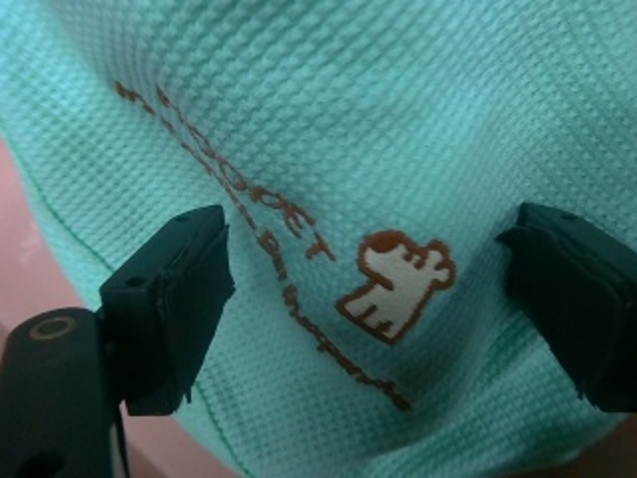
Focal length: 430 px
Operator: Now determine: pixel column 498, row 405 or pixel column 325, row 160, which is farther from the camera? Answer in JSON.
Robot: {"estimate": "pixel column 498, row 405"}
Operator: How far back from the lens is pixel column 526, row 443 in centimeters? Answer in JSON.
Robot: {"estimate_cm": 9.6}
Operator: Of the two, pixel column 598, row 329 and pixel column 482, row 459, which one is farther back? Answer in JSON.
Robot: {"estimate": "pixel column 482, row 459"}
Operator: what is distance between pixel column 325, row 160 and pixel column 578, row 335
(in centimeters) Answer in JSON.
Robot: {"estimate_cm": 5.4}
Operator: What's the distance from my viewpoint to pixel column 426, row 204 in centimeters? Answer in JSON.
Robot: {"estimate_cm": 7.4}
